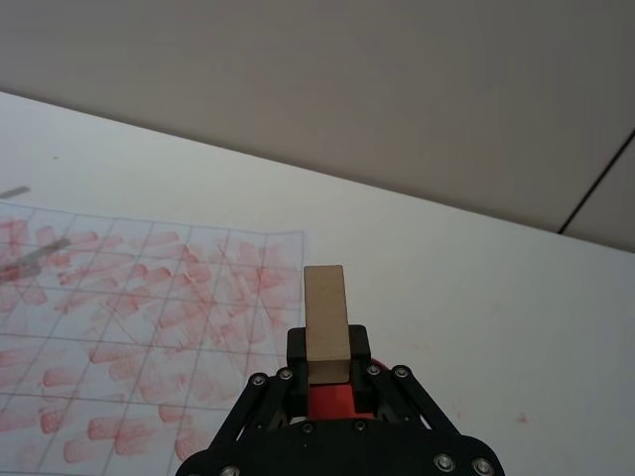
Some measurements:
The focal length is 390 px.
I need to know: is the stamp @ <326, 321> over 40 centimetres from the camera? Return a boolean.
False

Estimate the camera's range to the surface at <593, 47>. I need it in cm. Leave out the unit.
29.2

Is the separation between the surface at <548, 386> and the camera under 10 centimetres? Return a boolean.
False

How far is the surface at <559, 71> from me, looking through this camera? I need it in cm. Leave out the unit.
31.0

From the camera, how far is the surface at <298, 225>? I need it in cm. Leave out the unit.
35.9

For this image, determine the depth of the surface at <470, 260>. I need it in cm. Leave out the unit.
35.4

